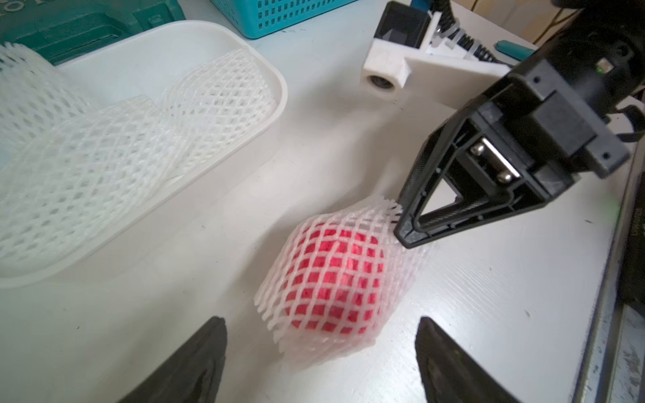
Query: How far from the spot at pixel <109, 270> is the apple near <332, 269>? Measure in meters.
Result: My estimate is 0.170 meters.
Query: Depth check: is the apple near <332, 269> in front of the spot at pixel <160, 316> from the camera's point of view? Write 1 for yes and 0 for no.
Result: 1
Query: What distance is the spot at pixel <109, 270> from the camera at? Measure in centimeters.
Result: That's 17.0 centimeters.
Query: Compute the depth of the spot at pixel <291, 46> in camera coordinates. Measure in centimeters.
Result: Its depth is about 33.4 centimeters.
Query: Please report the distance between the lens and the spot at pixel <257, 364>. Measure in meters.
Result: Its depth is about 0.172 meters.
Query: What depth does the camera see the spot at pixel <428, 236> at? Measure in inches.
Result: Around 5.8 inches.
